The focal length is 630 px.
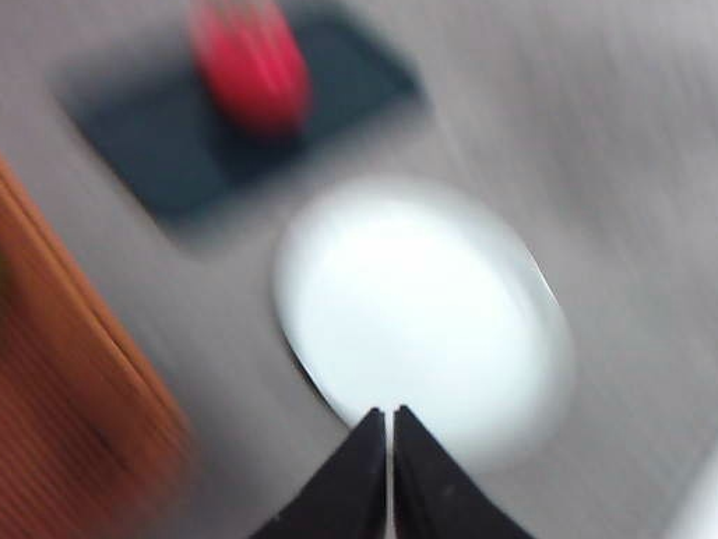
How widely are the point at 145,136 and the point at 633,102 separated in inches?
17.79

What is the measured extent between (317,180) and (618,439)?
0.289 m

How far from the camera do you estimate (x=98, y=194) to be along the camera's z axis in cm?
47.7

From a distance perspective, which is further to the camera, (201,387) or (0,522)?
(201,387)

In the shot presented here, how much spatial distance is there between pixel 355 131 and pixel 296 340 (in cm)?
21.3

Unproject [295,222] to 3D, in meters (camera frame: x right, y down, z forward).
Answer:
(-0.048, -0.035, 0.481)

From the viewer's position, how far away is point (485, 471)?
1.248ft

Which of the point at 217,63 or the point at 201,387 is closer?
the point at 201,387

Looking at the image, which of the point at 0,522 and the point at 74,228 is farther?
the point at 74,228

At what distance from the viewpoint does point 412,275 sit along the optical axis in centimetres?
45.7

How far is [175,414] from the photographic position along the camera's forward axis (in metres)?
0.321

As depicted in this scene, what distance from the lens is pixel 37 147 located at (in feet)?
1.633

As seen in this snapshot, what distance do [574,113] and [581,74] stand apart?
0.065 meters

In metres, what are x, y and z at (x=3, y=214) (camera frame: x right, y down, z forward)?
(-0.210, -0.033, 0.389)

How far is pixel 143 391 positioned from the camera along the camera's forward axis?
321 mm

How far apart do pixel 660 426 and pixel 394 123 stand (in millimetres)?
322

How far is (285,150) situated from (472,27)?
0.274 meters

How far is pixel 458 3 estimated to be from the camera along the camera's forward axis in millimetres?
679

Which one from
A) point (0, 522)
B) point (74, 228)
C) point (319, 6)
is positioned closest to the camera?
point (0, 522)

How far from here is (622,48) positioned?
665 mm

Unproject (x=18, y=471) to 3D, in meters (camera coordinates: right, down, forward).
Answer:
(-0.182, 0.108, 0.350)

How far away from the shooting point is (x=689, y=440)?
0.404 m

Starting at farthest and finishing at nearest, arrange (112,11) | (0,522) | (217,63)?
(112,11) > (217,63) > (0,522)
